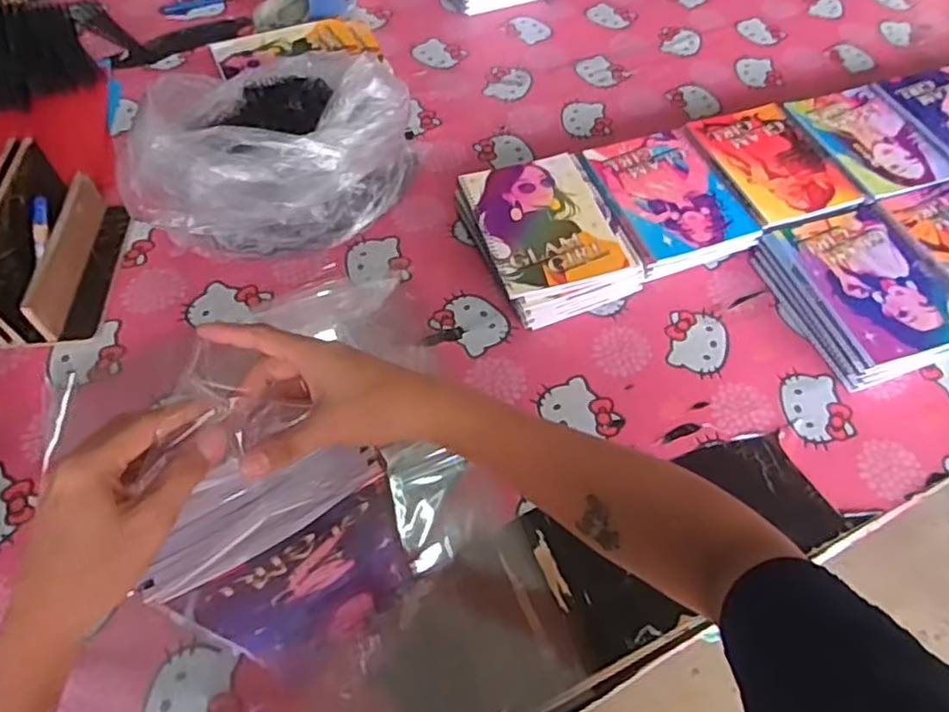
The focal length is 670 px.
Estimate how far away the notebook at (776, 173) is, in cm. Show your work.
Endpoints: (689, 125), (863, 196)
Real size ≈ 24.4 cm
Size in pixels = √((863 - 689)² + (196 - 125)²) = 188 px
Distance from the camera = focal length × real size / size in pixels = 670 × 24.4 / 188 = 87.0 cm
